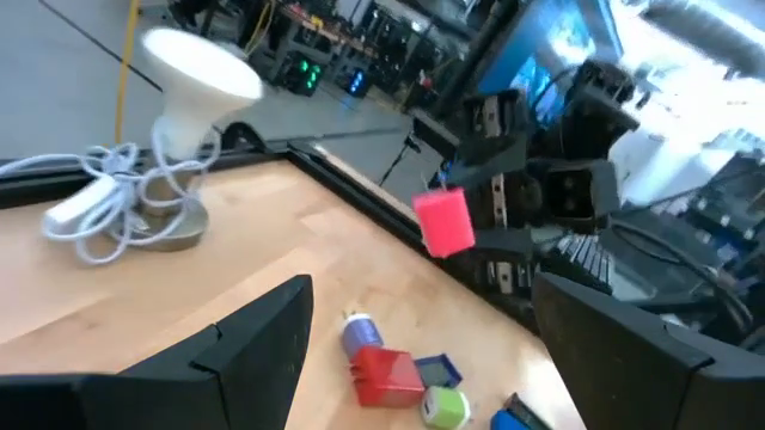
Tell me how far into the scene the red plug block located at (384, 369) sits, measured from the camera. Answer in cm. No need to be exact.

34

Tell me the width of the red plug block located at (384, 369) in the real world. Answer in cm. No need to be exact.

6

